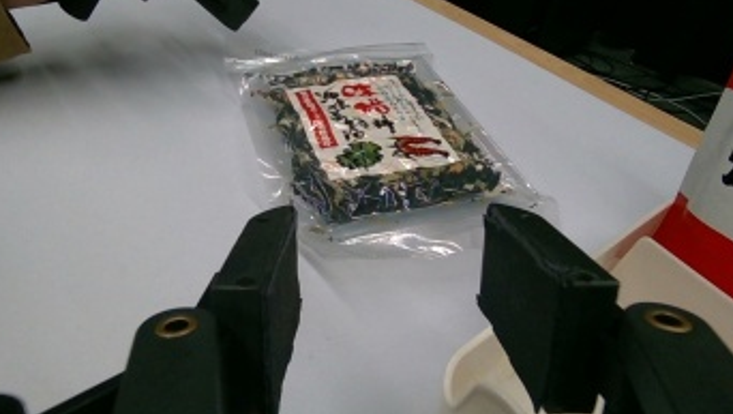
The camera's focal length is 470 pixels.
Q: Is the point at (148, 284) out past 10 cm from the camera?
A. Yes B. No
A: A
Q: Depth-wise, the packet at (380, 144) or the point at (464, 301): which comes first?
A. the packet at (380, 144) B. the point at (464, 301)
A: B
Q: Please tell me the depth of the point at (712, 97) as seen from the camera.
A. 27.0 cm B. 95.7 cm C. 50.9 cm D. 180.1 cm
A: D
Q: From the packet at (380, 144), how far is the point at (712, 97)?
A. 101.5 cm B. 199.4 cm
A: B
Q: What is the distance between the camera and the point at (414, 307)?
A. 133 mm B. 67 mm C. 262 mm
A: C
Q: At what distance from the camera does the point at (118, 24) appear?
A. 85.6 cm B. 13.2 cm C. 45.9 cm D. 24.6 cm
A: C
